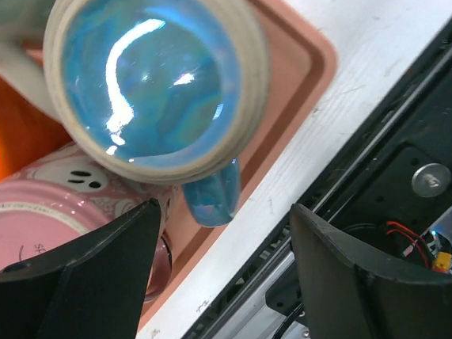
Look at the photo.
1. Euclidean distance to the gripper's fingertips: which is larger, that of the tray at (304,61) or that of the blue mug at (157,65)? Name the object.
the tray
2. To reach the orange mug at (19,135), does the tray at (304,61) need to go left or right, judging by the image?
left
3. If the orange mug at (19,135) is your reference, is the tray at (304,61) up or down in this image?
up
